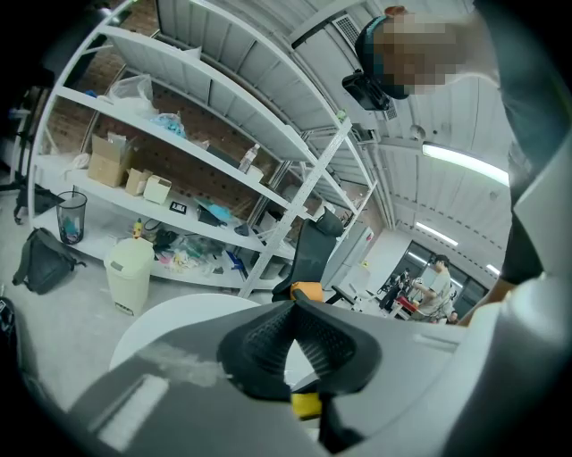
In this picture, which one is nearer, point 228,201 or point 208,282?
point 208,282

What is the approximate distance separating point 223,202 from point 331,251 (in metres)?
1.18

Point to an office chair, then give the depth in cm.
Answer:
(308,253), 94.3 cm

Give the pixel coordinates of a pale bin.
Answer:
(127, 274)

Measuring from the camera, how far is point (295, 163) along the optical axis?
1423 millimetres

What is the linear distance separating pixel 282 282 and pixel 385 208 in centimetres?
339.1

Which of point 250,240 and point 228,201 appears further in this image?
point 228,201

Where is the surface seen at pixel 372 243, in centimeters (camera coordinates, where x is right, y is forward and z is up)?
(279.5, 413.2, -40.1)

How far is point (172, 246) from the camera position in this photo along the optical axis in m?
0.91

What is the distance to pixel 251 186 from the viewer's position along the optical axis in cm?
82.1

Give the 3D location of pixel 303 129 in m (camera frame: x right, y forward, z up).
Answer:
(0.156, 1.284, 1.127)

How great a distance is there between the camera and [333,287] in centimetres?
104.7

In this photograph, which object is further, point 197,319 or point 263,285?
point 263,285

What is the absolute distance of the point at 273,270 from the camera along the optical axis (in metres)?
1.36

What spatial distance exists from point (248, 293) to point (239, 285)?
0.519 feet

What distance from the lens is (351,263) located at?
242.3 cm

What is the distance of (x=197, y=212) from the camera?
2.785 feet

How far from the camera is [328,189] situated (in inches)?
59.78

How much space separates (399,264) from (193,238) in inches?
206.48
